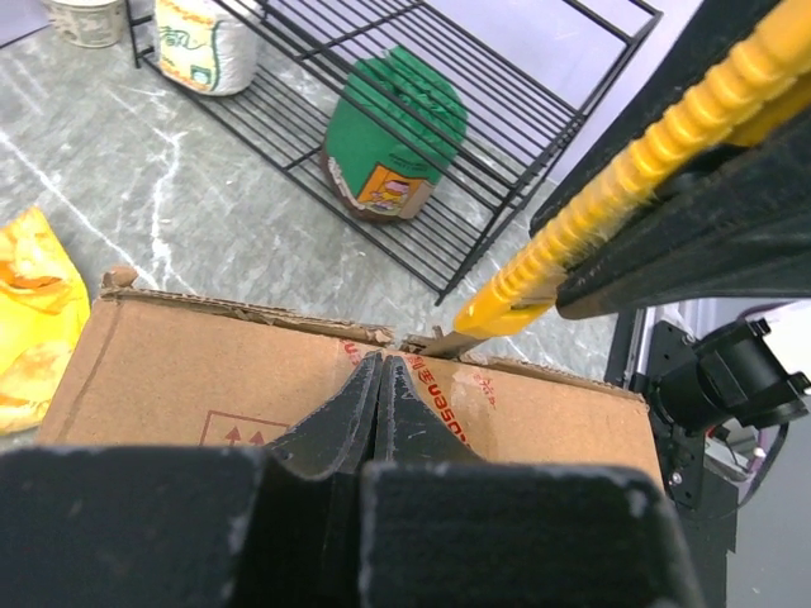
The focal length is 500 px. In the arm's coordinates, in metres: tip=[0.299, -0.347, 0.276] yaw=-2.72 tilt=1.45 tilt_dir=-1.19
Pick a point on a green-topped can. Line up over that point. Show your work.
Green-topped can: at (393, 133)
Spot straight below the gripper: (298, 515)
Offset right in the image ≈ 0.030 m
Offset up in the image ≈ 0.266 m
Image right, in the arm's axes = (cos(yaw), sin(yaw)) = (cos(-2.72), sin(-2.72)) = (-0.912, -0.409)
Image up, in the arm's axes = (-sin(yaw), cos(yaw)) = (0.409, -0.912)
Move = offset right × image right + offset up × image up = 0.030 × (-0.912, -0.409) + 0.266 × (0.409, -0.912) = (0.081, -0.255) m
New position = tip + move = (0.299, -0.347) + (0.081, -0.255) = (0.380, -0.602) m
Distance to move = √(0.081² + (-0.255)²) = 0.268 m
Already lined up (within 0.02 m)? 0.268 ≥ 0.02, so no
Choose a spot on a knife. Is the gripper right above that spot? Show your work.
Knife: at (608, 203)
Spot straight below the gripper: (298, 515)
Offset right in the image ≈ 0.025 m
Offset up in the image ≈ 0.002 m
Image right, in the arm's axes = (cos(yaw), sin(yaw)) = (cos(-2.72), sin(-2.72)) = (-0.912, -0.409)
Image up, in the arm's axes = (-sin(yaw), cos(yaw)) = (0.409, -0.912)
Move = offset right × image right + offset up × image up = 0.025 × (-0.912, -0.409) + 0.002 × (0.409, -0.912) = (-0.022, -0.012) m
New position = tip + move = (0.299, -0.347) + (-0.022, -0.012) = (0.277, -0.359) m
Distance to move = √((-0.022)² + (-0.012)²) = 0.025 m
Lined up (within 0.02 m)? 0.025 ≥ 0.02, so no
